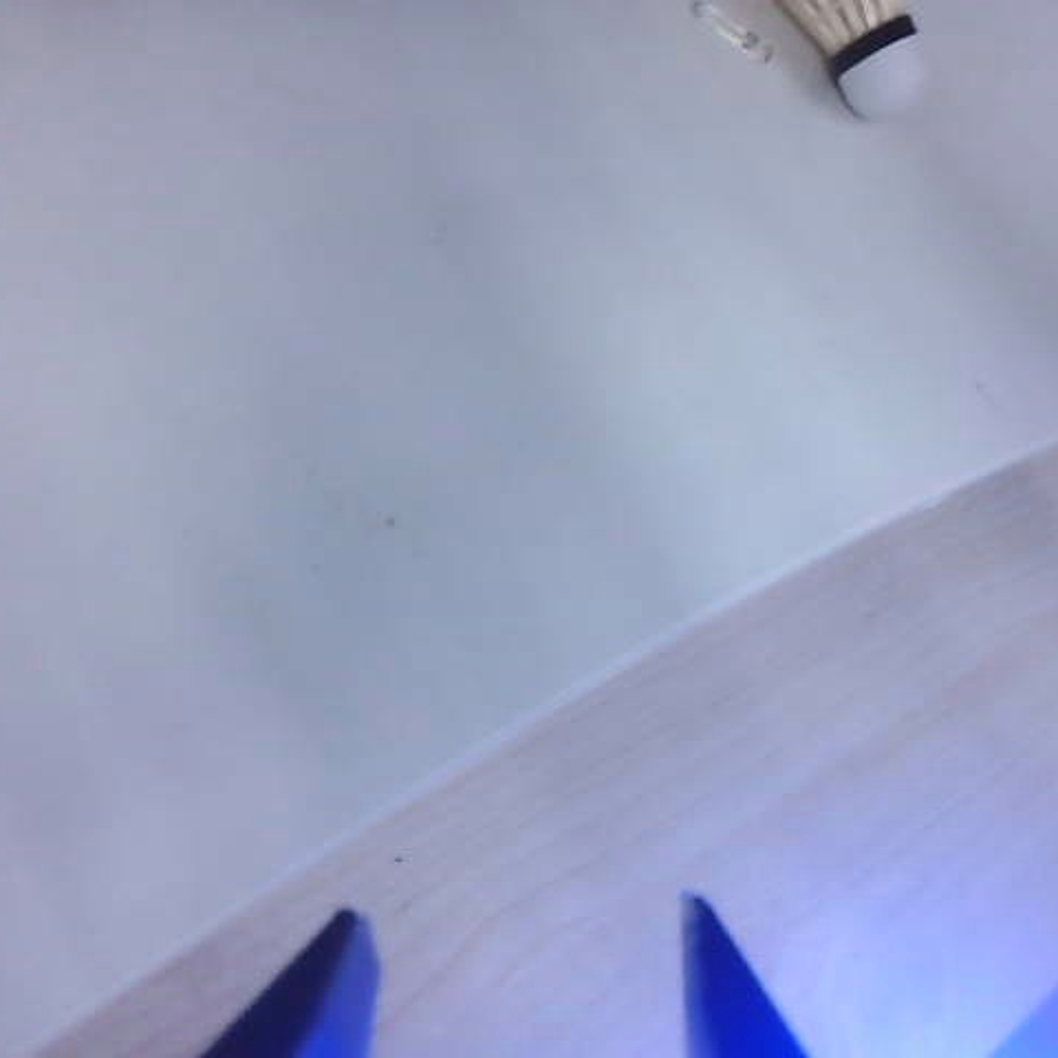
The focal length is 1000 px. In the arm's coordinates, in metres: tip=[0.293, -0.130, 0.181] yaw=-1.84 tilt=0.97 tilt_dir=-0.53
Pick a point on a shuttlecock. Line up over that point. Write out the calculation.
Shuttlecock: pixel (867, 42)
Going straight down, the gripper lands at: (363, 950)
Offset right in the image ~ 0.118 m
Offset up in the image ~ 0.262 m
Image right, in the arm's axes = (cos(yaw), sin(yaw)) = (cos(-1.84), sin(-1.84)) = (-0.266, -0.964)
Image up, in the arm's axes = (-sin(yaw), cos(yaw)) = (0.964, -0.266)
Move = offset right * image right + offset up * image up = 0.118 * (-0.266, -0.964) + 0.262 * (0.964, -0.266) = (0.221, -0.183) m
New position = tip + move = (0.293, -0.130) + (0.221, -0.183) = (0.514, -0.313) m
Length of the move = sqrt(0.221**2 + (-0.183)**2) = 0.287 m
Lined up already (within 0.02 m)? 0.287 >= 0.02, so no
